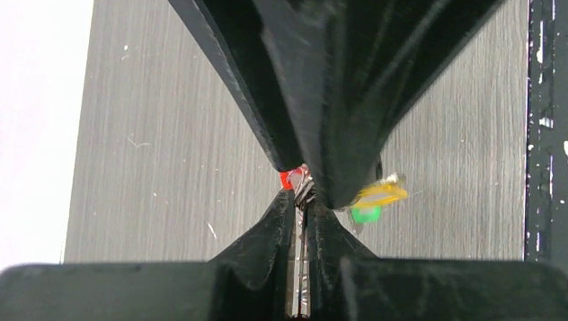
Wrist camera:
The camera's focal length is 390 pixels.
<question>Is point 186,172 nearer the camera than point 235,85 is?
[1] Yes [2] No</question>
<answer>2</answer>
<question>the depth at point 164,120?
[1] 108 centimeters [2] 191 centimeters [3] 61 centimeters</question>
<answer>3</answer>
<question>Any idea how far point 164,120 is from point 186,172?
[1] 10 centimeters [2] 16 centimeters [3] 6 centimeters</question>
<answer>1</answer>
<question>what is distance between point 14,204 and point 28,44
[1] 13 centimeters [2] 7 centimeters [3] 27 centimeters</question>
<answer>3</answer>
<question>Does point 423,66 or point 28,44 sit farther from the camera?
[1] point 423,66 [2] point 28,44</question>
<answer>2</answer>
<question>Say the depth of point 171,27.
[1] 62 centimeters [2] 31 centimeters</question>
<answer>1</answer>
